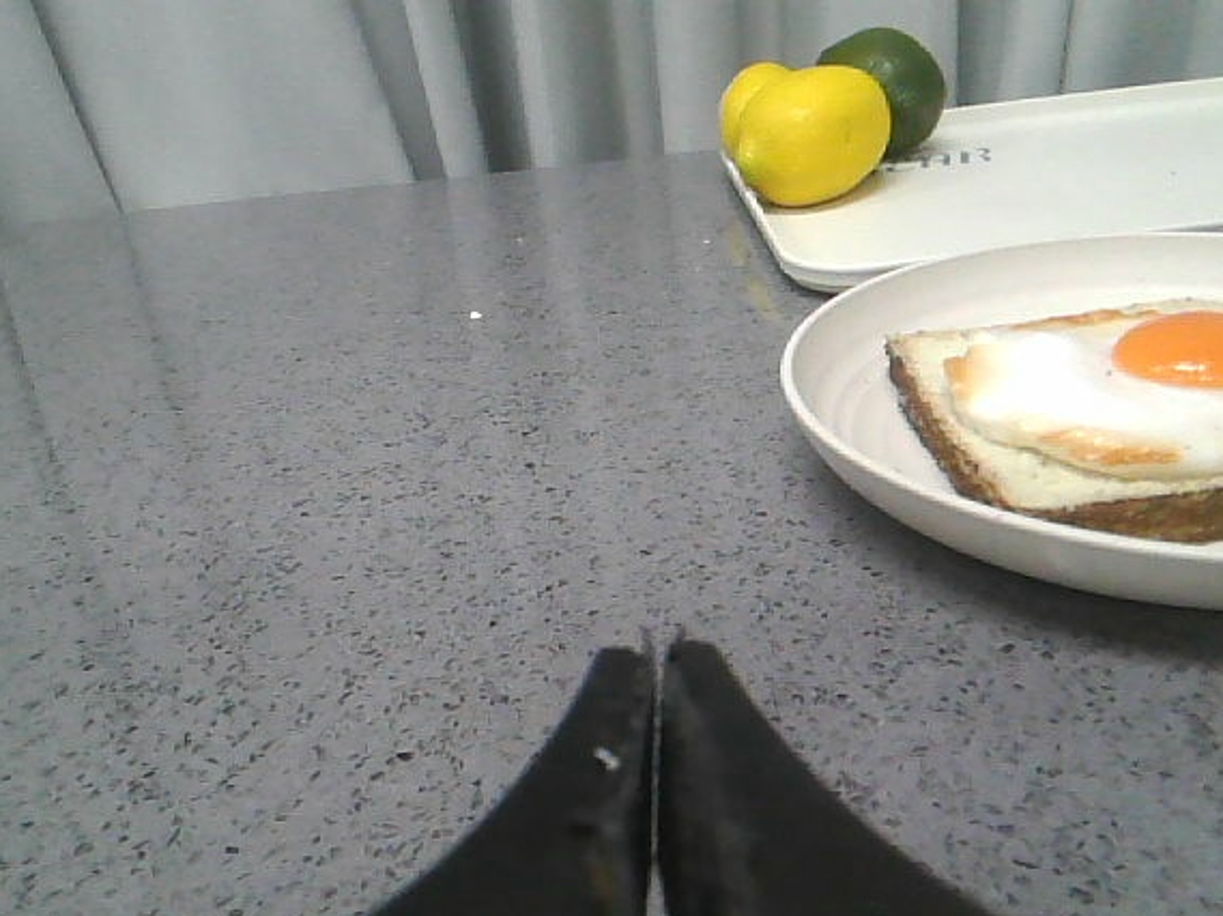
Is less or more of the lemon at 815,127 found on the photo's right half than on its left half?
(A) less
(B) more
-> B
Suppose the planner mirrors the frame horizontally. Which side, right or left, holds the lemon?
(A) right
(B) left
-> B
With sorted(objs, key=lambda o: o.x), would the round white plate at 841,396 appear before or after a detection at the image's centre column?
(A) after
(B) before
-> A
